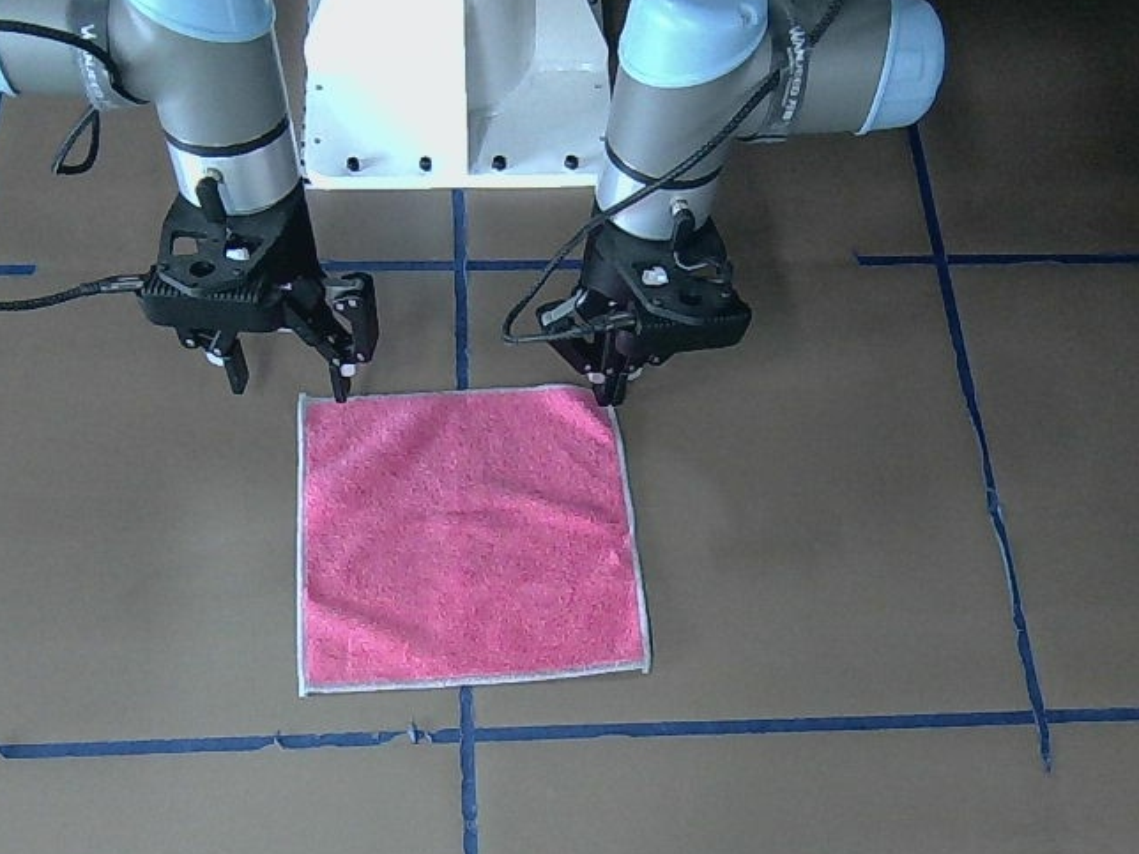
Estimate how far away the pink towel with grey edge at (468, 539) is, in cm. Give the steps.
Edge pixels: (296, 545), (639, 533)
Actual size: about 25.0 cm
Size in pixels = sqrt((639 - 296)^2 + (545 - 533)^2) = 343 px
Focal length: about 1220 px
Distance = focal length * actual size / size in pixels = 1220 * 25.0 / 343 = 88.9 cm
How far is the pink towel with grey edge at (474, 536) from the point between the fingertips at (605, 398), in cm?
15.5
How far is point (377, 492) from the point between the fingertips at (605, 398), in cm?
19.1
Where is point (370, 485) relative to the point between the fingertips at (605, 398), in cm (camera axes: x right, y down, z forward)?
-17.6, 7.0, -4.0
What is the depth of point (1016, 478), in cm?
93.4
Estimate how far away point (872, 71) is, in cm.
70.7
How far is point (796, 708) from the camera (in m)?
0.850
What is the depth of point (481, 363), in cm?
96.1
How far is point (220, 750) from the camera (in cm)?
82.2
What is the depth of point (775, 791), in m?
0.829
